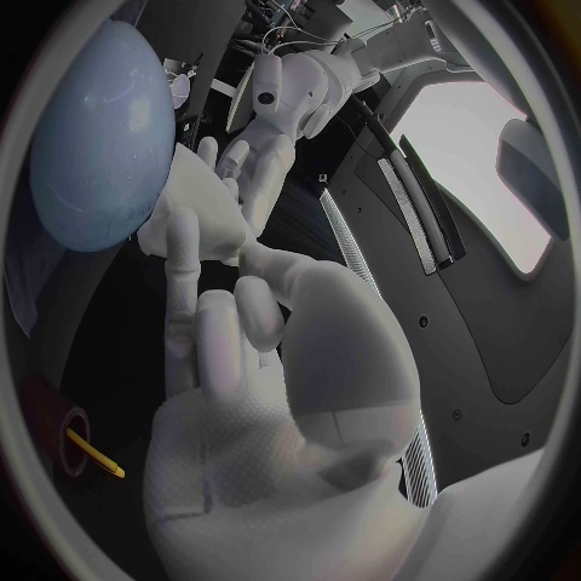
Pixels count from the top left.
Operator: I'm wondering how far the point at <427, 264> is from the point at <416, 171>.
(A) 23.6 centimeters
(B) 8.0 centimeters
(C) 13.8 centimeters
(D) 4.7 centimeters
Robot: A
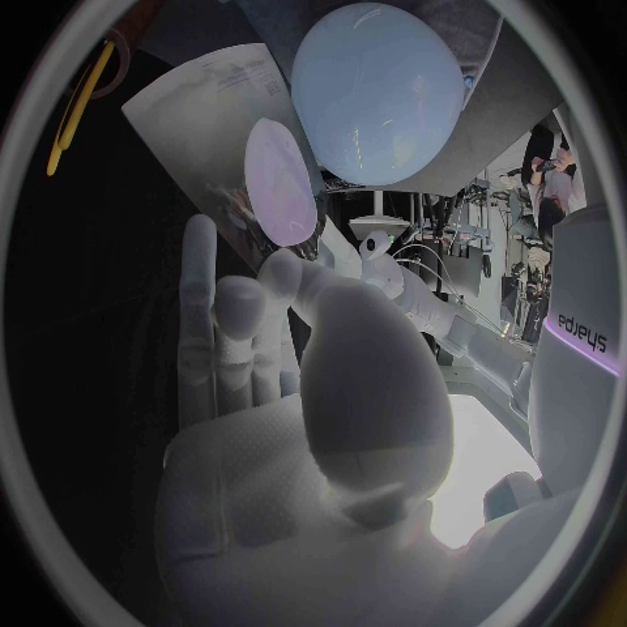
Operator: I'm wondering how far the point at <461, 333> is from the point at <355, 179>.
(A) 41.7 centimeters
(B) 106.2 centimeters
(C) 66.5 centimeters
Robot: A
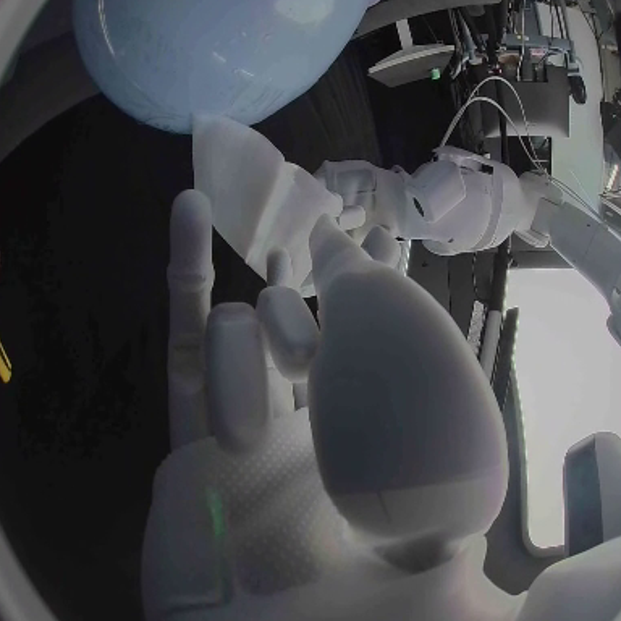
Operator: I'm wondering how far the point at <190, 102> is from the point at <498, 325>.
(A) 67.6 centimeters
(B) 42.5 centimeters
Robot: A
